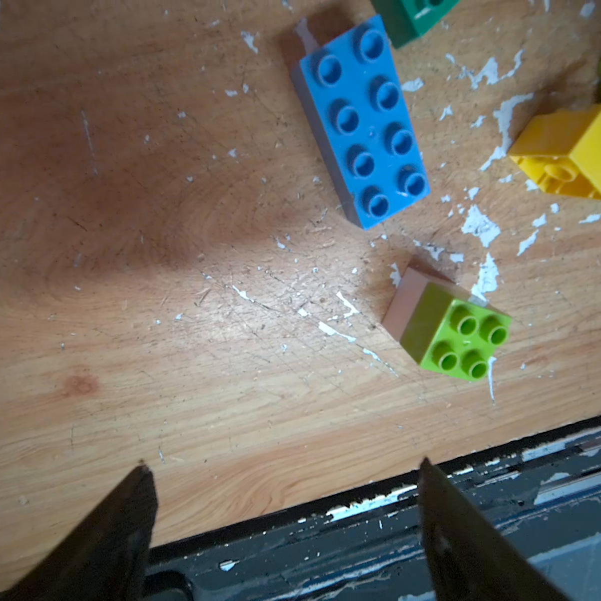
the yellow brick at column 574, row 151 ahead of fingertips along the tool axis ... 76 mm
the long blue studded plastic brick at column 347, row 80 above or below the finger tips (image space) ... above
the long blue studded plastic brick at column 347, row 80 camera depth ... 121 mm
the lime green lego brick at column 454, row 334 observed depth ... 142 mm
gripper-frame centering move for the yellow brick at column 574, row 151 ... right by 113 mm / up by 75 mm
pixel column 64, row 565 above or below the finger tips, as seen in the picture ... below
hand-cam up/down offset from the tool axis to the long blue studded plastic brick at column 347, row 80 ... up by 97 mm
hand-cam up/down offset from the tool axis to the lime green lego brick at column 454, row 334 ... up by 9 mm
